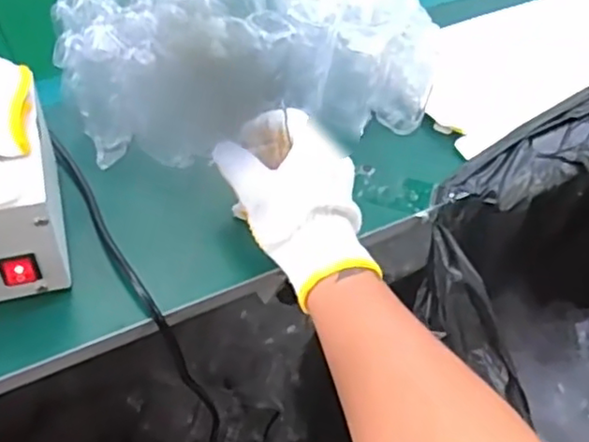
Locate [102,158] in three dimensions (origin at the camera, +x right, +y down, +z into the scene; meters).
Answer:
(-0.169, -0.055, 0.570)

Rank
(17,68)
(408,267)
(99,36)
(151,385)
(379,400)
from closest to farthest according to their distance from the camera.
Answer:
(379,400) → (17,68) → (99,36) → (408,267) → (151,385)

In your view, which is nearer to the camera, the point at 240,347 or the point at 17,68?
the point at 17,68

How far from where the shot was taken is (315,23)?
57.6cm

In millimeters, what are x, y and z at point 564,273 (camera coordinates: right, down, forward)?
(354, 69, 864)

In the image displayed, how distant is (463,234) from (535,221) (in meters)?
0.081

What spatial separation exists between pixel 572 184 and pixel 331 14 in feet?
0.922

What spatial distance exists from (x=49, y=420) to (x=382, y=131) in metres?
0.705

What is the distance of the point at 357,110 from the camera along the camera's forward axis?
23.84 inches

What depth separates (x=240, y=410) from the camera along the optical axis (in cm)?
113.1

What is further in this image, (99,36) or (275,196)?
(99,36)

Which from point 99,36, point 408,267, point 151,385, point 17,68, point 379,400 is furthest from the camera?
point 151,385

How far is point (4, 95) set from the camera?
43.0 cm

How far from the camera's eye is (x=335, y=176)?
480 mm

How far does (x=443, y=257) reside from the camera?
567mm

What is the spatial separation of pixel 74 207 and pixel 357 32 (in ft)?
0.912

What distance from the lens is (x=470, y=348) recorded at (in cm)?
58.5

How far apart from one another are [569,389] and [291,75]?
50.1 centimetres

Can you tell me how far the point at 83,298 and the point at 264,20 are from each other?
278mm

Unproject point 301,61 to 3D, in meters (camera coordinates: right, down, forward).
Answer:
(0.006, -0.144, 0.584)

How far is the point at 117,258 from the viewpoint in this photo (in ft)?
1.647

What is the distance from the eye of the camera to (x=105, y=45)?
51.8 cm

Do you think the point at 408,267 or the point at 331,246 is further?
the point at 408,267
